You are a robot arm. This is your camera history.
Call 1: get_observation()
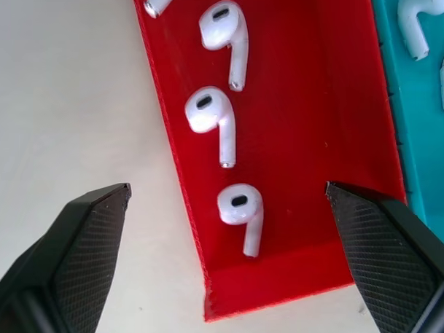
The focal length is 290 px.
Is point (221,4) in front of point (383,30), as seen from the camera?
no
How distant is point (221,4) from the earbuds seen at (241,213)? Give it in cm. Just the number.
9.5
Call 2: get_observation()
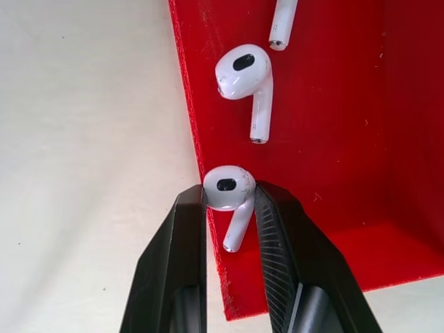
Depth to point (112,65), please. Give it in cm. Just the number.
12.1
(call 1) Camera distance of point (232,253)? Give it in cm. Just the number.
13.5
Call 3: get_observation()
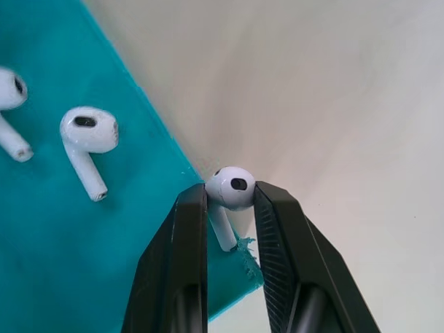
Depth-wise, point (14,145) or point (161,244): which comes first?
point (161,244)
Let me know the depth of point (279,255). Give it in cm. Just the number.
6.8
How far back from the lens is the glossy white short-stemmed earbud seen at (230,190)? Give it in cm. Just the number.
9.6
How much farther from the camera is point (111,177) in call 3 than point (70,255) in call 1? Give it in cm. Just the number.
5.7
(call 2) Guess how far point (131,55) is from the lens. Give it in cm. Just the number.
12.0
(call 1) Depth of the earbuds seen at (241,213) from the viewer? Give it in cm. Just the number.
12.5
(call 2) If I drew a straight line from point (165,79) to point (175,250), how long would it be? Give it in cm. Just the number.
8.0
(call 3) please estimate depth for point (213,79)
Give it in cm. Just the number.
13.0
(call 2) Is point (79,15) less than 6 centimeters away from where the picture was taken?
no
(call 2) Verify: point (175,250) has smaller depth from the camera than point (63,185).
yes
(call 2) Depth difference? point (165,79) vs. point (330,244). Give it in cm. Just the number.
5.5
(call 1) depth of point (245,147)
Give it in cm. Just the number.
13.8
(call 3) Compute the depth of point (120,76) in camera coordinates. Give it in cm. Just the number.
12.0
